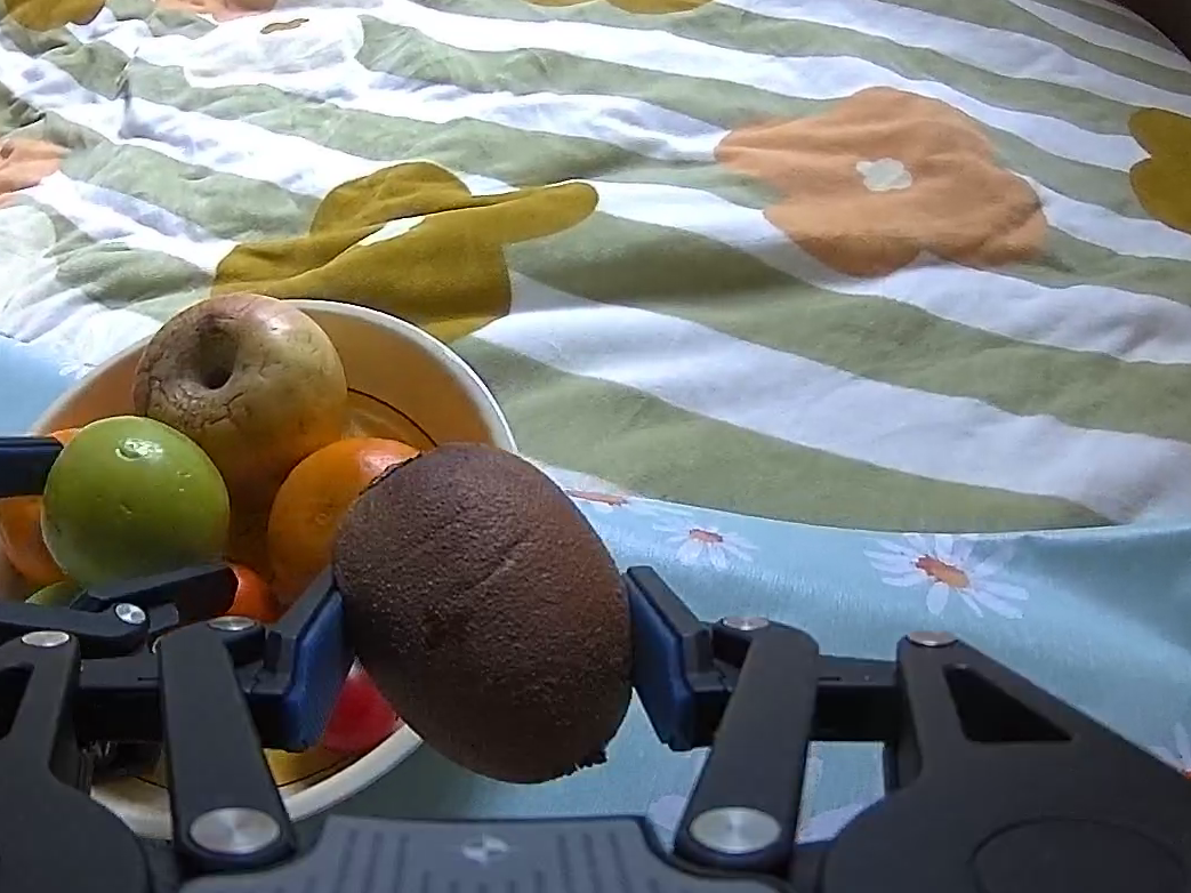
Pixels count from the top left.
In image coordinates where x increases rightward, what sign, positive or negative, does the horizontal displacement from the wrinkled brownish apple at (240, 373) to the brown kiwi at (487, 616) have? positive
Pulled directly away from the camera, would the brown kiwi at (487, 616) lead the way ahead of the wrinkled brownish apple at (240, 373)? no
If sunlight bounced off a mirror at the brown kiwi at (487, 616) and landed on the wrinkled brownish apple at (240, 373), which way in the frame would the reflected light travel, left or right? left
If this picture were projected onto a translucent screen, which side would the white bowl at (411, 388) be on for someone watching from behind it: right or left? right
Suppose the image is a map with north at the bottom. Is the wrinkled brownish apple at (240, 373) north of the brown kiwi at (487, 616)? no
